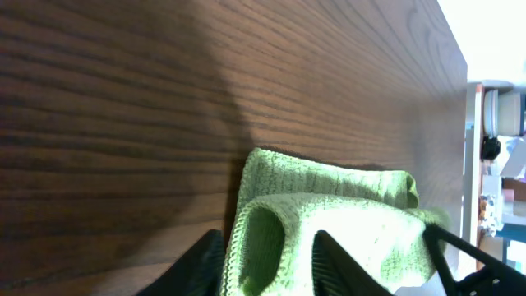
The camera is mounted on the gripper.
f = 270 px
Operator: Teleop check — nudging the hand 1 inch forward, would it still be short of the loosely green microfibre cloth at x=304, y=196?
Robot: Yes
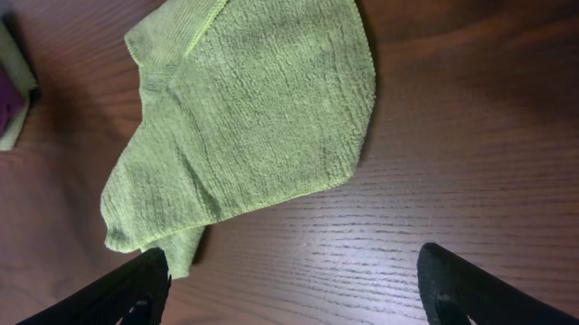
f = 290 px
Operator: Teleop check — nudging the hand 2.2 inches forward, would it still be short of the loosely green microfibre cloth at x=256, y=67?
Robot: Yes
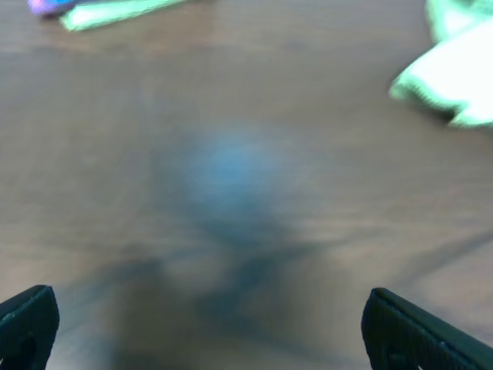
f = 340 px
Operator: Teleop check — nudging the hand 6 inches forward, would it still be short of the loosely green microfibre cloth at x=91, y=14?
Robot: Yes
